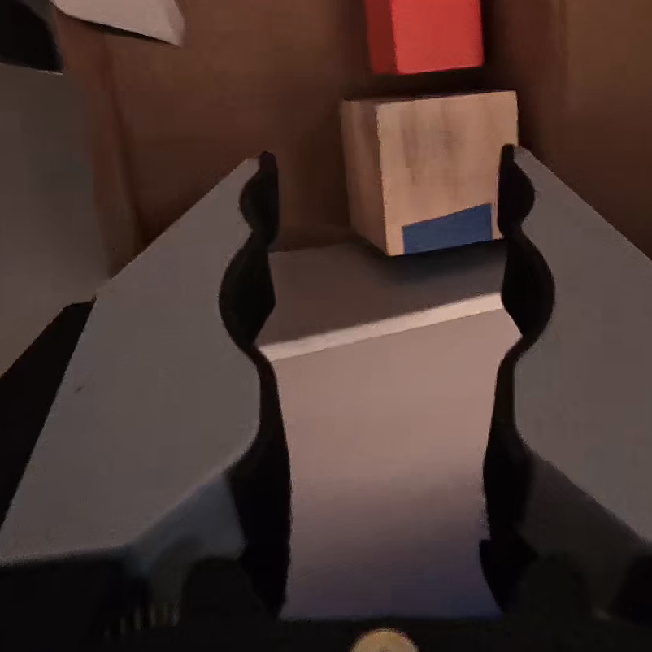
(1) Camera-to-surface at (357, 413) range? [cm] Answer in JSON.
Solution: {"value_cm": 23.1}
(2) So is the surface at (97, 169) further from the camera than 7 centimeters, would you say? Answer in JSON.
Solution: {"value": true}
(3) Tell me how far into the scene the surface at (479, 167) sits, measured from the camera. [cm] Answer in JSON.
Solution: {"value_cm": 16.2}
(4) Need depth of the surface at (619, 215) from the camera. [cm] Answer in JSON.
Solution: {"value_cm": 15.1}
